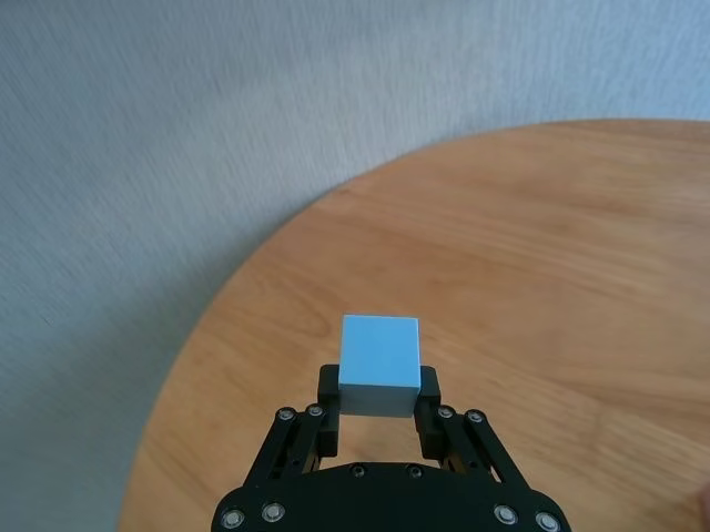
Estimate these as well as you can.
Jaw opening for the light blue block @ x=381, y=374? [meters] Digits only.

0.029

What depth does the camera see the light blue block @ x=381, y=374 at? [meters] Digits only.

0.154

